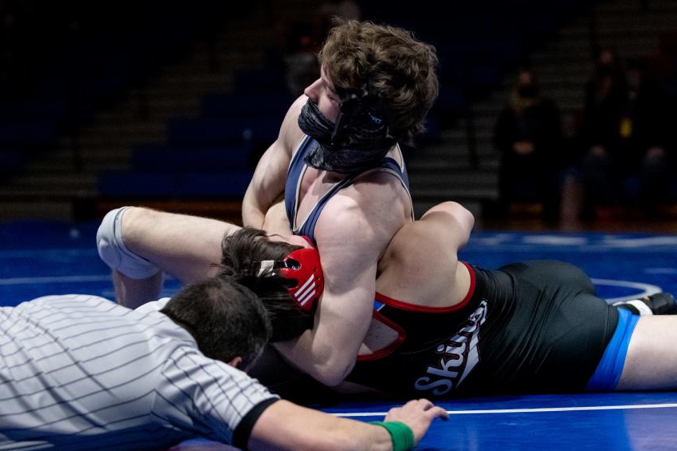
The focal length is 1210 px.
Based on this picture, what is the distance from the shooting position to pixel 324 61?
3219 mm

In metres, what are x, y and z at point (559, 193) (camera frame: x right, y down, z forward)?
(2.08, -0.30, 11.39)

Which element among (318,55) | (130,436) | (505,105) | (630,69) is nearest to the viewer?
(130,436)

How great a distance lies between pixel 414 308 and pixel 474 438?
1.63 feet

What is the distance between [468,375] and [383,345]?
0.30 meters

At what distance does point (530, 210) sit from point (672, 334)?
8.27m

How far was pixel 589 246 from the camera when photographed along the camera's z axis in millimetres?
8353

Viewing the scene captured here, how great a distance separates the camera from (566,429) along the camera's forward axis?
3.07m

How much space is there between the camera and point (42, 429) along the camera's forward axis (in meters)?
2.46

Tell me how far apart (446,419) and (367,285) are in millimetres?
502

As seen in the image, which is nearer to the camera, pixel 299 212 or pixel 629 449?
pixel 629 449

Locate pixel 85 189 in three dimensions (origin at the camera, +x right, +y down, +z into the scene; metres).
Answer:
(-2.79, -0.40, 13.32)

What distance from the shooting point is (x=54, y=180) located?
44.5 ft

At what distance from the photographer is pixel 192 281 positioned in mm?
3594

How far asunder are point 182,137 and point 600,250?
20.6ft

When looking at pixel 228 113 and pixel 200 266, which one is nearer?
pixel 200 266

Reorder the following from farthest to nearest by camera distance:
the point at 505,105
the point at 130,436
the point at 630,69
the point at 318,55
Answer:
the point at 505,105
the point at 630,69
the point at 318,55
the point at 130,436

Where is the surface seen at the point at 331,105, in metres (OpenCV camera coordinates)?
(-0.02, -0.32, 3.23)

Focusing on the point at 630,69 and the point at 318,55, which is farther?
the point at 630,69

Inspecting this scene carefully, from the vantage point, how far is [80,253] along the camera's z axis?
330 inches

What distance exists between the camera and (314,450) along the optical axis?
2445 mm

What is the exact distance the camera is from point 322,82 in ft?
10.7

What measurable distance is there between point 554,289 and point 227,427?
61.8 inches
